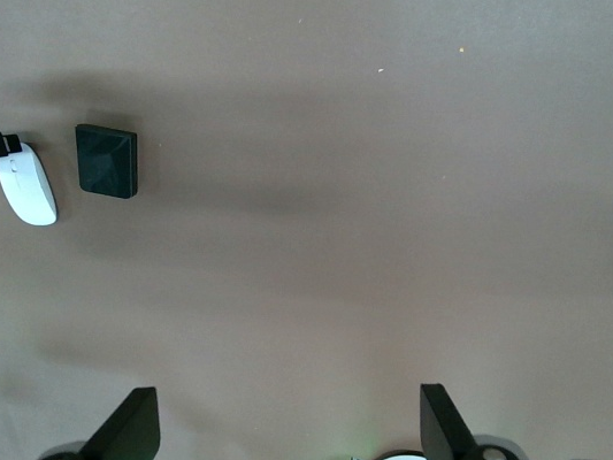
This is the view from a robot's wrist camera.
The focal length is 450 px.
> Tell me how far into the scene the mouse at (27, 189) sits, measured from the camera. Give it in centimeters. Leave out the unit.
57.8
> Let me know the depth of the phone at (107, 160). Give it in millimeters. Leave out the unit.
547
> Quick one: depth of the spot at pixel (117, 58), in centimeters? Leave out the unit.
51.3
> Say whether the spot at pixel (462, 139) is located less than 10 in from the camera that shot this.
nope
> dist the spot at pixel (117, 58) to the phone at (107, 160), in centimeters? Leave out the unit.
12.0
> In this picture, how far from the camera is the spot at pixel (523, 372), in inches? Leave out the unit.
22.6
